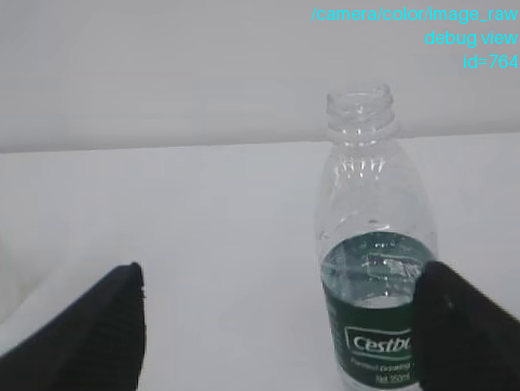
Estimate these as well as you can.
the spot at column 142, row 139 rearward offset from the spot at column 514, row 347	0.596 metres.
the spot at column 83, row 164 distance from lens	0.673 metres.
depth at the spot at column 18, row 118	0.711 metres.
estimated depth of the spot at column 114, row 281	0.109 metres.
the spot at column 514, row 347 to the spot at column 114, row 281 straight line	0.074 metres.
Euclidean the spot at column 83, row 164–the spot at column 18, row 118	0.123 metres.
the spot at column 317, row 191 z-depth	0.502 metres.
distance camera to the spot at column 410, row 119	0.562 metres.
